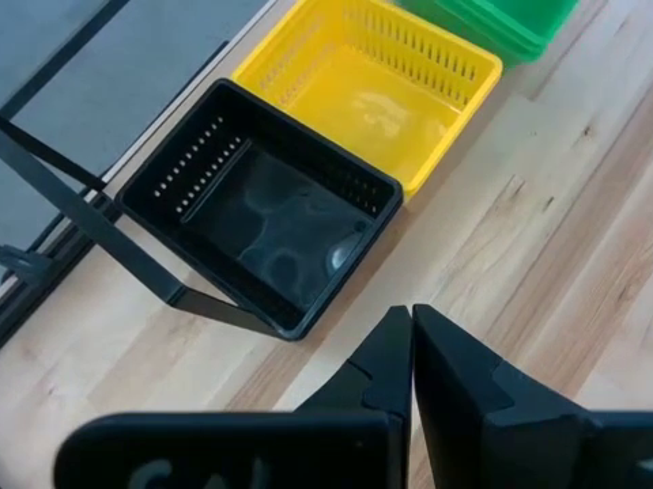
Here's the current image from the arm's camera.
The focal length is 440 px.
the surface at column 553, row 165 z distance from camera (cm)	36
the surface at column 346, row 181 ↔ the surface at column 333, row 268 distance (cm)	7
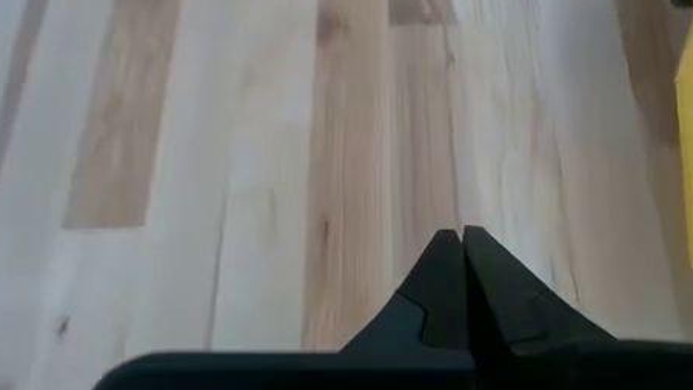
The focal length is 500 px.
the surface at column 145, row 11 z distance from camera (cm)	33
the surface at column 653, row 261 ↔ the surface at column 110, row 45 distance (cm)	33
